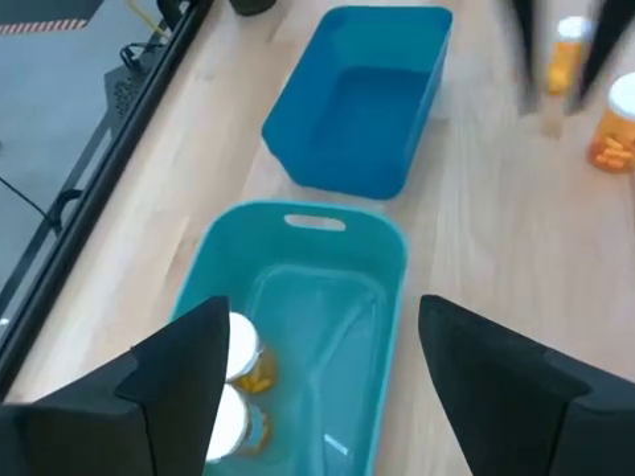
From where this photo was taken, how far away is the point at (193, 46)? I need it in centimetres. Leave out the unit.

57.1

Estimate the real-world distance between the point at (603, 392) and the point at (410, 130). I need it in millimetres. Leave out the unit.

300

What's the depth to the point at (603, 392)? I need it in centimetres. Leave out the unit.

6.2

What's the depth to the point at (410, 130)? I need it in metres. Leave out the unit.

0.341

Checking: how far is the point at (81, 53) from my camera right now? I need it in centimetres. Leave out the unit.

226.2

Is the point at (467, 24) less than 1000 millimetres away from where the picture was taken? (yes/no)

yes

